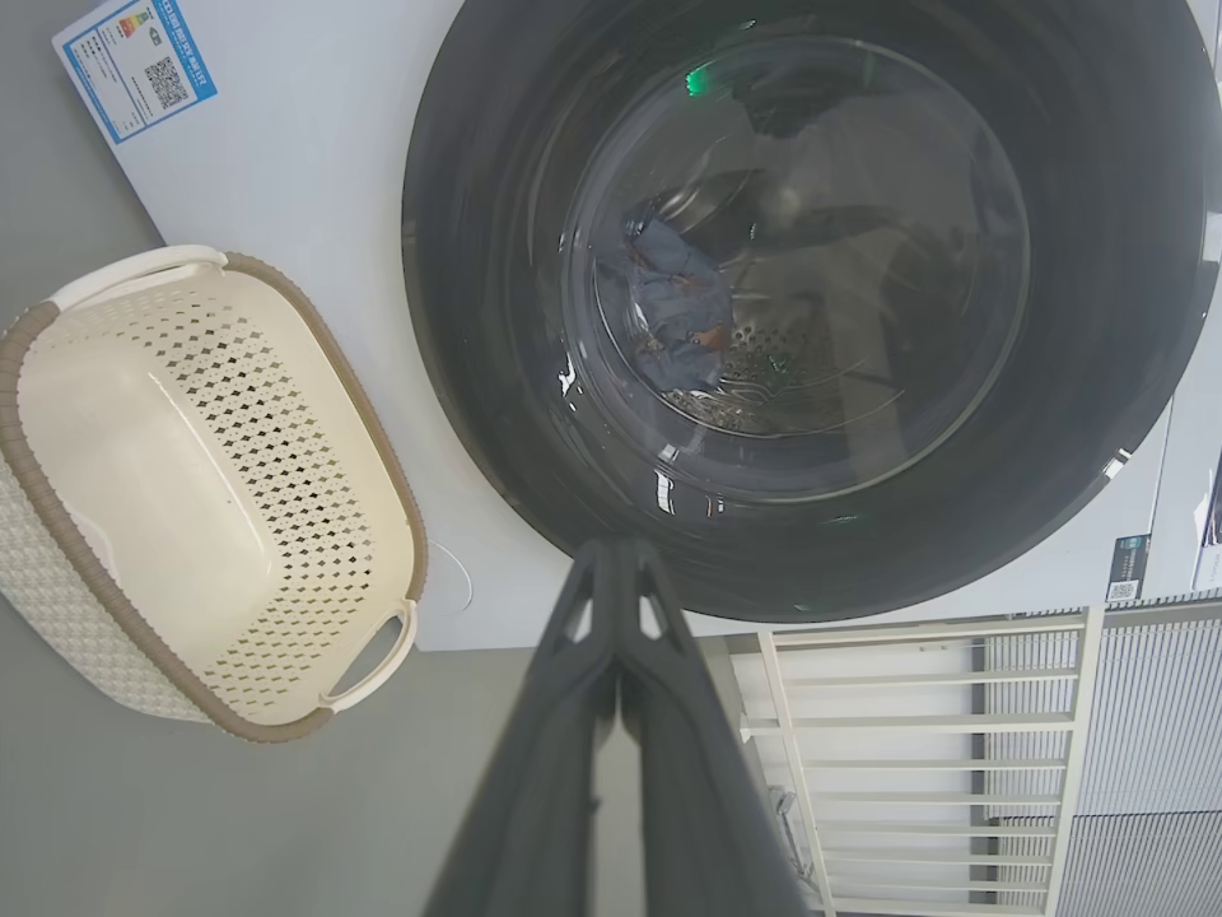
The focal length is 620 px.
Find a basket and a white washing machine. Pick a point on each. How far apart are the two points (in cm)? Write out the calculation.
Basket: pixel (161, 473), depth ≈ 43.9 cm
White washing machine: pixel (845, 294), depth ≈ 41.5 cm
Gap in the image plane ≈ 50.0 cm
Depth gap = 43.9 − 41.5 = 2.4 cm
Straight-line distance = √(gap in the image plane² + depth gap²) = √(50.0² + 2.4²) = 50.1 cm
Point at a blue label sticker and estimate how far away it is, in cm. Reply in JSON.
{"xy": [133, 55], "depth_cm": 38.5}
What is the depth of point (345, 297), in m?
0.444
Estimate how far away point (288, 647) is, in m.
0.450
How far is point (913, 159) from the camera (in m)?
0.358
